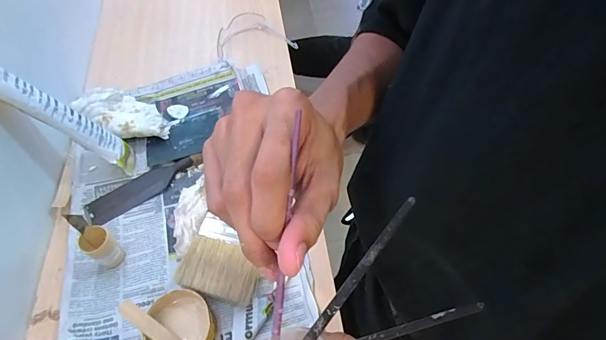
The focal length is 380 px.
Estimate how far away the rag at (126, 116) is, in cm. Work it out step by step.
Edges: (76, 99), (168, 138)
Real size ≈ 18.0 cm
Apparent size = √((168 − 76)² + (138 − 99)²) = 100 px
Depth = focal length × real size ÷ apparent size = 380 × 18.0 ÷ 100 = 68.4 cm
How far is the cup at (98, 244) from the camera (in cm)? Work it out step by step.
Edges: (84, 230), (123, 261)
Real size ≈ 7.0 cm
Apparent size = √((123 − 84)² + (261 − 230)²) = 50 px
Depth = focal length × real size ÷ apparent size = 380 × 7.0 ÷ 50 = 53.2 cm
